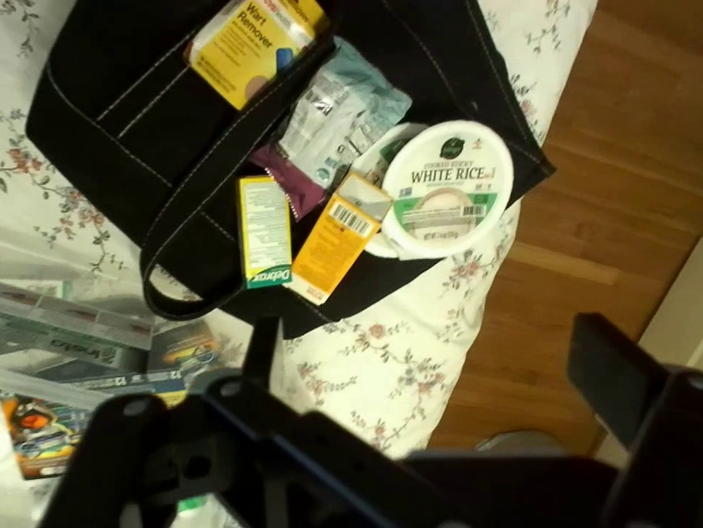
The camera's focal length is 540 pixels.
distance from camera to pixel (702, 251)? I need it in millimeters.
1834
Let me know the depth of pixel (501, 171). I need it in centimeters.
52.5
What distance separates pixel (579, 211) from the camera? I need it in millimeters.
1709
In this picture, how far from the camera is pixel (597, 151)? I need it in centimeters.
163.0
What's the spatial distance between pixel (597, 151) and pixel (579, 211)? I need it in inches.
7.4
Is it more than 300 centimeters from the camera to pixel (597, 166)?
No.
